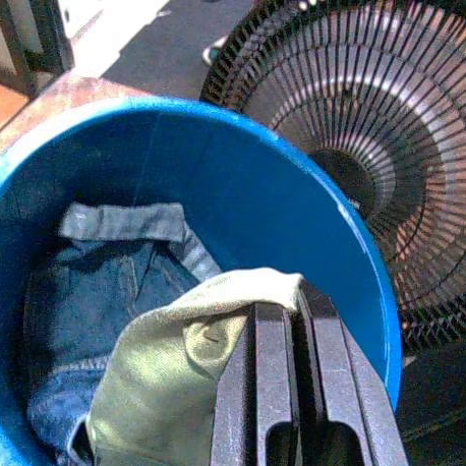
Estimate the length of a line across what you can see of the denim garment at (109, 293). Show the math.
True size ≈ 22.2 cm
Endpoints: (30, 423), (165, 203)
Size in pixels = √((165 - 30)² + (423 - 203)²) = 258 px
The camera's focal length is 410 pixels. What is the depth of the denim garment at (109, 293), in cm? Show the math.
Distance from the camera = focal length × true size / size in pixels = 410 × 22.2 / 258 = 35.3 cm
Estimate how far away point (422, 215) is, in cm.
37.5
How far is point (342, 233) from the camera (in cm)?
35.5
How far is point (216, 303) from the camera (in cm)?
10.4
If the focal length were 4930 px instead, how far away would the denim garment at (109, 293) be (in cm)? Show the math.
Distance from the camera = focal length × true size / size in pixels = 4930 × 22.2 / 258 = 424.2 cm
